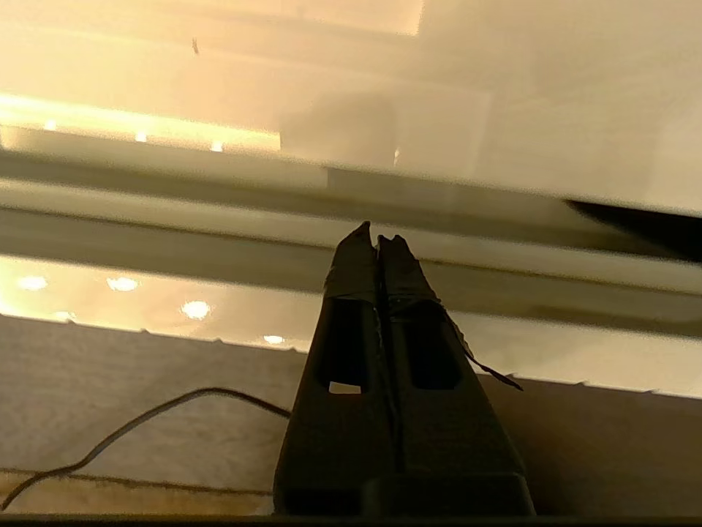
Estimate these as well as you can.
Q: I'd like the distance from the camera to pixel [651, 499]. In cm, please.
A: Approximately 64.7 centimeters
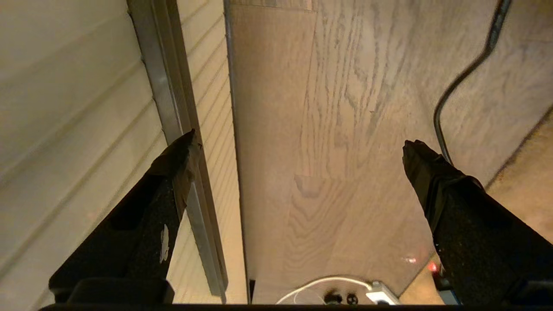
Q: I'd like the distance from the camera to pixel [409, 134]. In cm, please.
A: Approximately 46.7 centimeters
